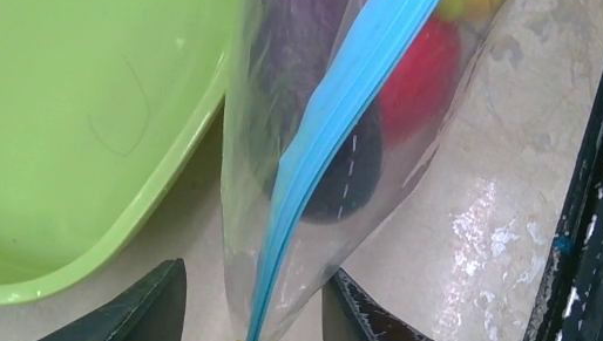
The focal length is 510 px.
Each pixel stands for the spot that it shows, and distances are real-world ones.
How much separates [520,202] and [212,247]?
182 millimetres

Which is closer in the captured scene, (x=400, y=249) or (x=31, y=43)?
(x=400, y=249)

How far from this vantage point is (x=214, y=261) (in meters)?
0.28

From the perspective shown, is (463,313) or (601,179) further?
(601,179)

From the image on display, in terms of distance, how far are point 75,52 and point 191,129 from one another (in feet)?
0.47

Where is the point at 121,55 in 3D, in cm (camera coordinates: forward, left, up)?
(31.5, 11.3, 7.2)

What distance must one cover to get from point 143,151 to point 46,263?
0.269 ft

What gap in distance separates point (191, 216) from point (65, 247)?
0.234ft

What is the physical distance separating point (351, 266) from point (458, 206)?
73mm

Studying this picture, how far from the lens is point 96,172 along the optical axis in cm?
29.0

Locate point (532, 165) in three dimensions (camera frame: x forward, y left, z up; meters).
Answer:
(0.312, -0.139, 0.003)

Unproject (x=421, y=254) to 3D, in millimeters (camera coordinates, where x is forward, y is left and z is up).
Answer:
(290, -68, -48)

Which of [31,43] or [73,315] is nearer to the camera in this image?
[73,315]

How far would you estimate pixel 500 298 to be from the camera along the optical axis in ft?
0.94

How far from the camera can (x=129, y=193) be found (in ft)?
0.94

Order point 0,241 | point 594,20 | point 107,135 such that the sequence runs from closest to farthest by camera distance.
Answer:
point 0,241
point 107,135
point 594,20

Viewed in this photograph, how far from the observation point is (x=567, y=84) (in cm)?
33.1

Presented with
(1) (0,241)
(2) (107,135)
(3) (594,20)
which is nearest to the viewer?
(1) (0,241)

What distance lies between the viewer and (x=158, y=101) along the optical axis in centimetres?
30.7

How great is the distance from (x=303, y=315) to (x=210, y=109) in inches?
4.97

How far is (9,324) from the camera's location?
0.26m

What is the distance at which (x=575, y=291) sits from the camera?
0.938 feet

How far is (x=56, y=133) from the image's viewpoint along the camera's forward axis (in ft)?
0.97
